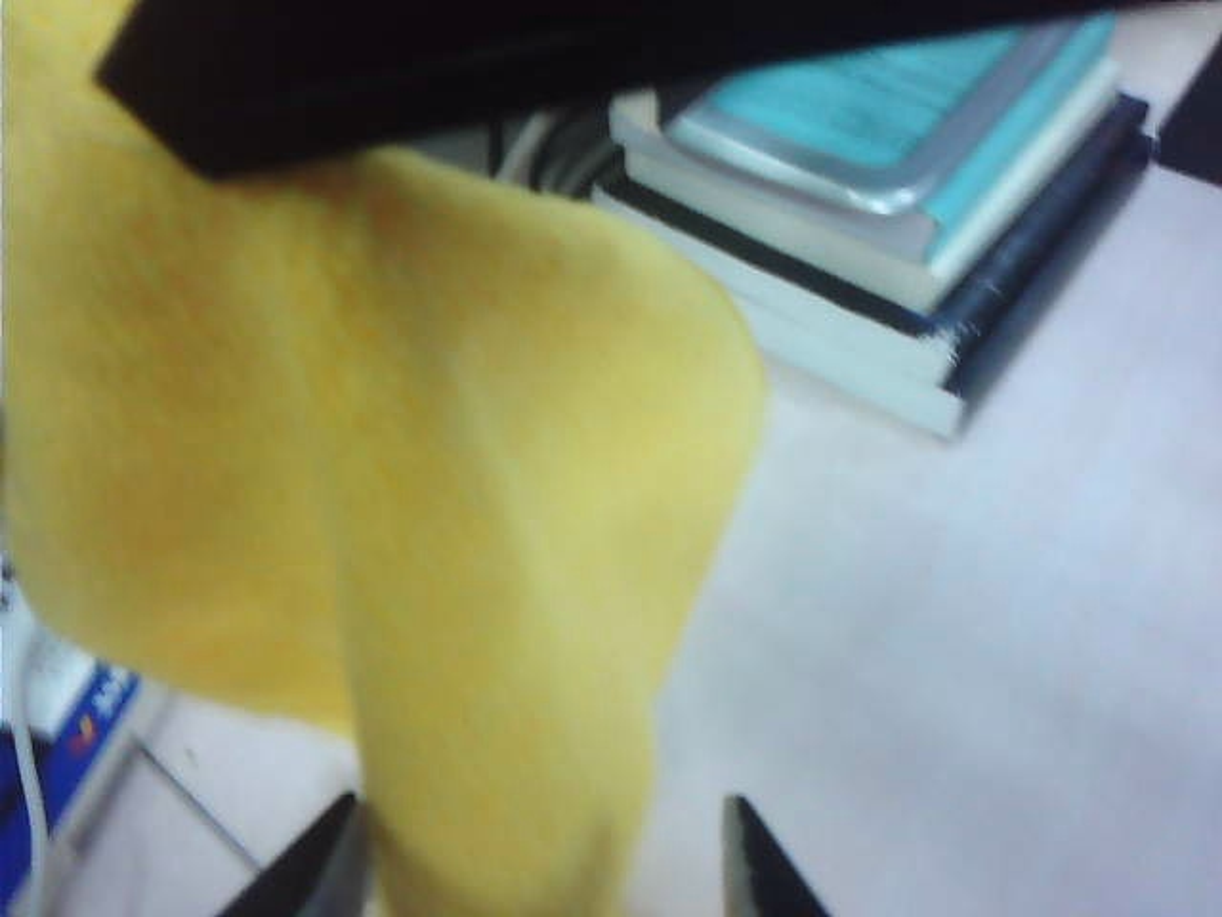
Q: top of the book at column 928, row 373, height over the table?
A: About 0.049 meters
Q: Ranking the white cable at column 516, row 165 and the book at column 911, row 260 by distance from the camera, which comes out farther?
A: The white cable
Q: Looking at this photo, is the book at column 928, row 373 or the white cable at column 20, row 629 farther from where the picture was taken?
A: The book
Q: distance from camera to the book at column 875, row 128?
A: About 0.412 meters
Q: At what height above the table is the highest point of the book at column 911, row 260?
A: About 0.093 meters
